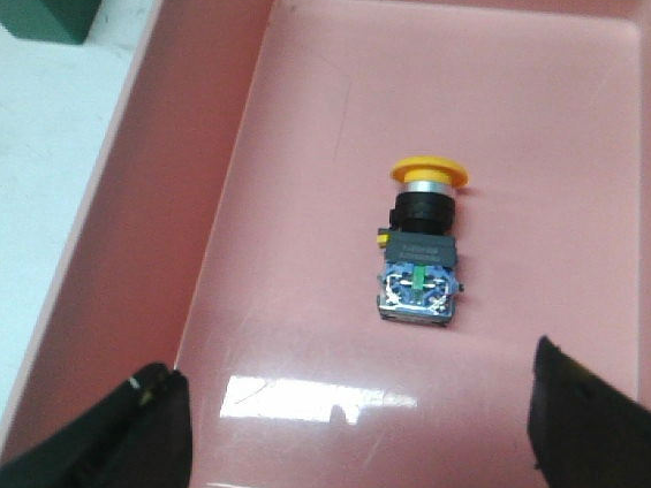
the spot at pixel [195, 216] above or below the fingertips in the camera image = above
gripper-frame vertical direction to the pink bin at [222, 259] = down
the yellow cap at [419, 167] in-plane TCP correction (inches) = right 1.2 and up 0.4
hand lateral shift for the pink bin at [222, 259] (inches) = left 2.7
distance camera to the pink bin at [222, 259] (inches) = 11.8
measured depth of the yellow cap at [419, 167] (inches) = 10.7
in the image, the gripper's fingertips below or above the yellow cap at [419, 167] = below
